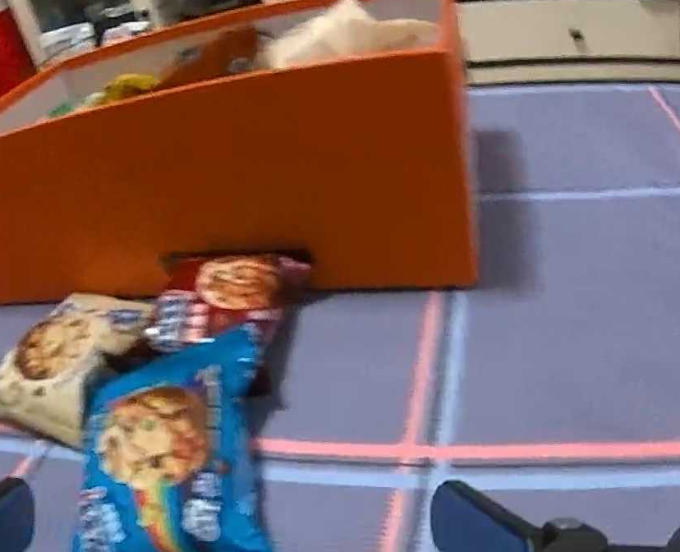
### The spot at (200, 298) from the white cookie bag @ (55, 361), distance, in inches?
That's roughly 2.7 inches.

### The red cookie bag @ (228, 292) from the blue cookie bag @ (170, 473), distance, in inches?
That's roughly 3.3 inches.

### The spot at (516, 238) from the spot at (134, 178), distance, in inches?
That's roughly 6.8 inches.

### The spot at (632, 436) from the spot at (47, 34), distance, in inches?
That's roughly 73.9 inches.

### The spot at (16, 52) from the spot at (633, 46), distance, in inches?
That's roughly 68.1 inches.

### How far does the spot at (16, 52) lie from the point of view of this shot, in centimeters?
Looks like 162.3 centimeters.

